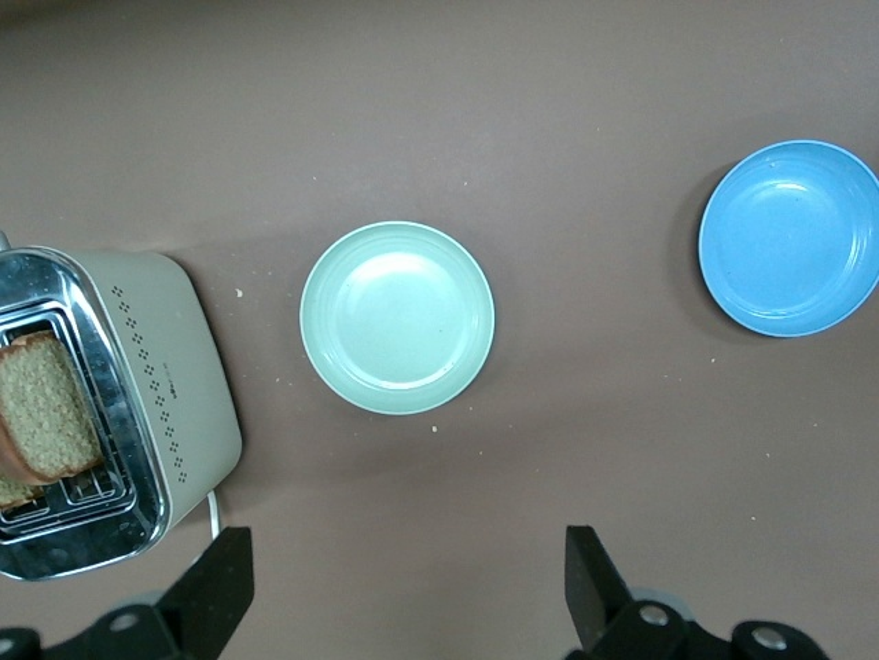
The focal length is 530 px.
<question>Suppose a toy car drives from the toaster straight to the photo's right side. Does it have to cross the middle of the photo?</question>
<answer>yes</answer>
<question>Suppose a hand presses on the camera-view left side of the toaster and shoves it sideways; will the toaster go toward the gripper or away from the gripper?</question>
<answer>toward the gripper</answer>
